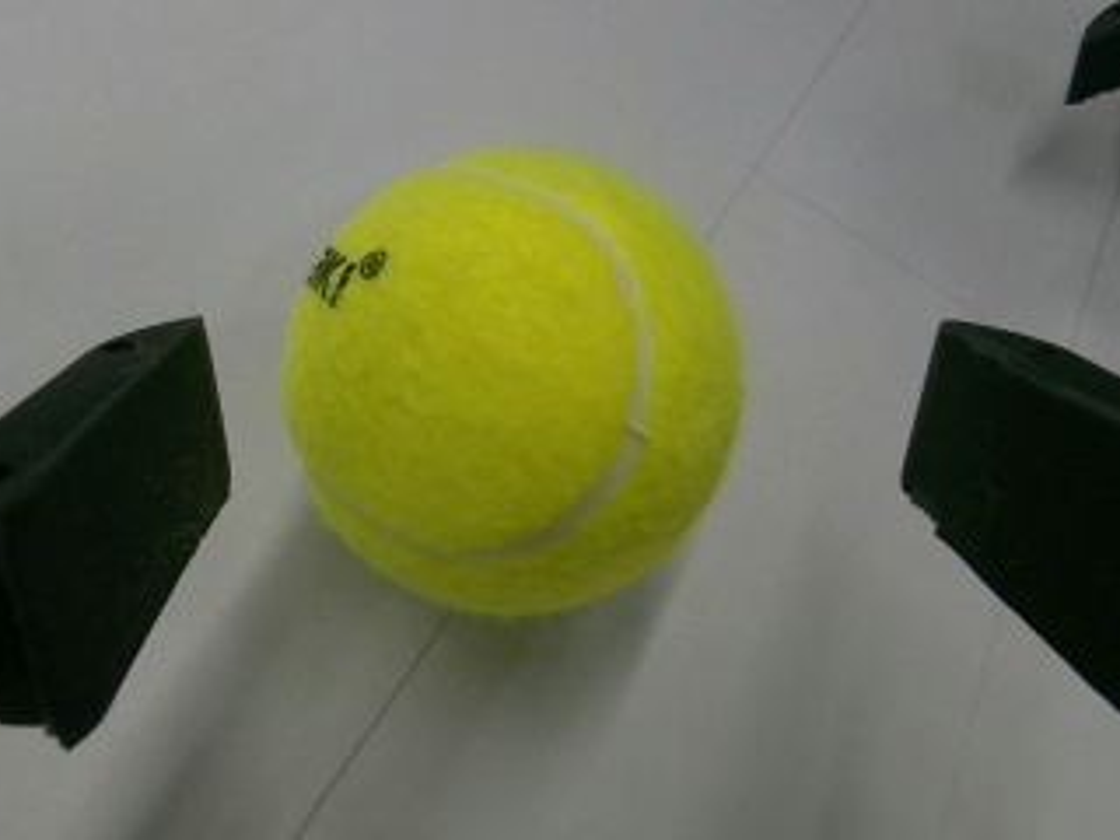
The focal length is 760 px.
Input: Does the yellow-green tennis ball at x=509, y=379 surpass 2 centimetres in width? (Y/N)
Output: Y
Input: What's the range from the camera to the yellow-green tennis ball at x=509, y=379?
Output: 3.2 inches
